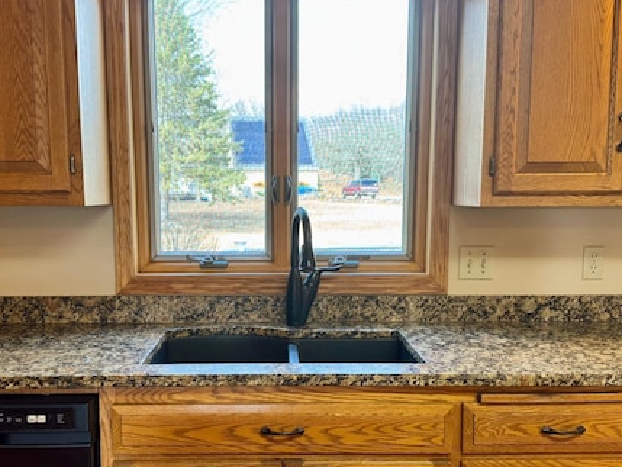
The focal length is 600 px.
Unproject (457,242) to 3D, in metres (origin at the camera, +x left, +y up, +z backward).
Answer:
(-0.49, -0.03, -2.04)

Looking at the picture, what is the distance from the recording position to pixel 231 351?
1.95m

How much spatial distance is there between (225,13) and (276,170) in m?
0.53

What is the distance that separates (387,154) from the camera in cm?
208

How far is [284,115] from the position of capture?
202 centimetres

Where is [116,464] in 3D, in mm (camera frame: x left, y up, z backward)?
(486, -578, -1448)

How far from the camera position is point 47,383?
141cm

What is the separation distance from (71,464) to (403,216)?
130 cm

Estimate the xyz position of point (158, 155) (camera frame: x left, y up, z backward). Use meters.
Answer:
(0.52, 0.26, -2.04)

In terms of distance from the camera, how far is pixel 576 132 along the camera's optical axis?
67.7 inches

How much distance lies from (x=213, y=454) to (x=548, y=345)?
984mm

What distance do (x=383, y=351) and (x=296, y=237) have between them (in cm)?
46

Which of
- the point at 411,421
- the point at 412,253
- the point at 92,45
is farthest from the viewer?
the point at 412,253

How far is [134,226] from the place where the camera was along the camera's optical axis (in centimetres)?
199

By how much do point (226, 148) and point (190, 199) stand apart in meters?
0.21

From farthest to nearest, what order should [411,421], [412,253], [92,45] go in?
1. [412,253]
2. [92,45]
3. [411,421]

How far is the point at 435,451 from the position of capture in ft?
4.87

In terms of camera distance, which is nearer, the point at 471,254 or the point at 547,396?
the point at 547,396

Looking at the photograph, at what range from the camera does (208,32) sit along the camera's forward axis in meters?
2.01

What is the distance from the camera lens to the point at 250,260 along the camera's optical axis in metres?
2.07

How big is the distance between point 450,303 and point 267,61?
1.01 m

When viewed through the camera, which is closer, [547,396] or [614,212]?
[547,396]

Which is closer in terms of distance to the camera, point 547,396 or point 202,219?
point 547,396
